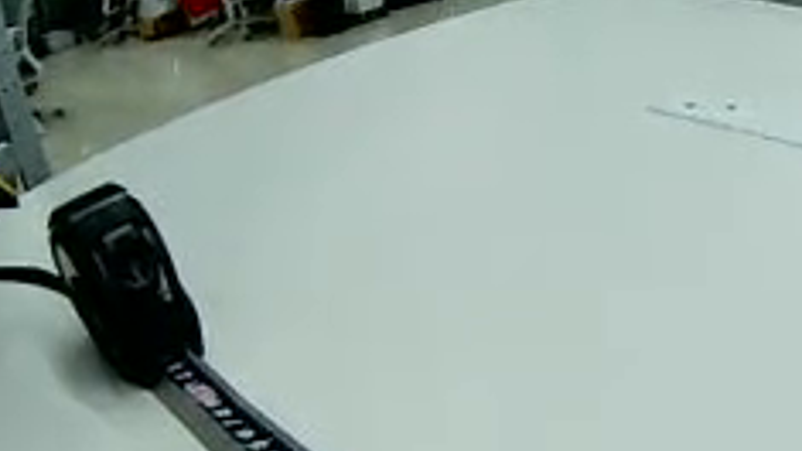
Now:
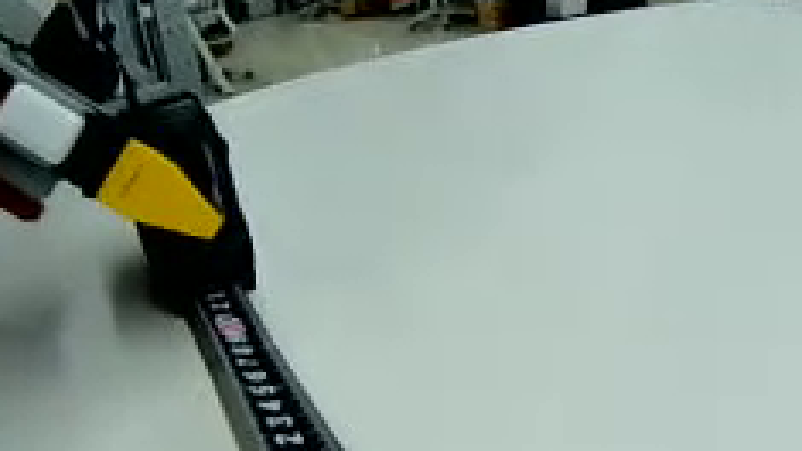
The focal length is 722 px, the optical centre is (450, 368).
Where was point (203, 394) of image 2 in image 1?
[191, 450]
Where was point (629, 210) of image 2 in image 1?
[498, 231]
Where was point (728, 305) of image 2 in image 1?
[598, 305]
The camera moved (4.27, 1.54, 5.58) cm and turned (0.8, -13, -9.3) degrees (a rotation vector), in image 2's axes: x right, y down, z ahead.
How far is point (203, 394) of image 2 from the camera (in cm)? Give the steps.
Same point in image 1: (191, 450)
Lens distortion: too large to triangulate
Estimated depth ≈ 24.7 cm
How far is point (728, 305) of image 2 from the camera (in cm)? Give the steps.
Same point in image 1: (598, 305)
Lens distortion: too large to triangulate
Estimated depth ≈ 25.2 cm
